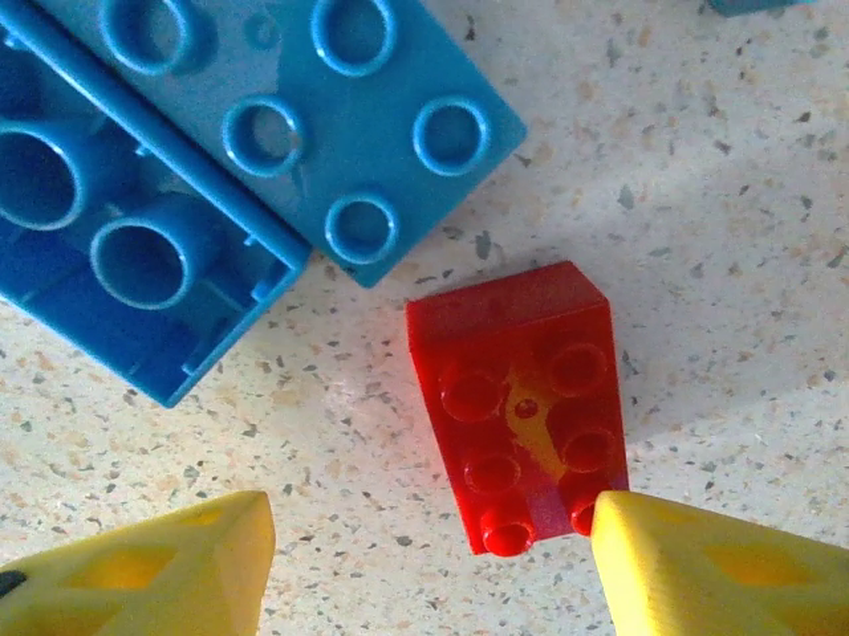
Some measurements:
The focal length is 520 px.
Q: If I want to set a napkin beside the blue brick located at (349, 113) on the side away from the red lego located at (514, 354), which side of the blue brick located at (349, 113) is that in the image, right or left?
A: left
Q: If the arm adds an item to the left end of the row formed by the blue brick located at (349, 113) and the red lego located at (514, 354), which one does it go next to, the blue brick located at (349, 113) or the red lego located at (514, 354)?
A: the blue brick
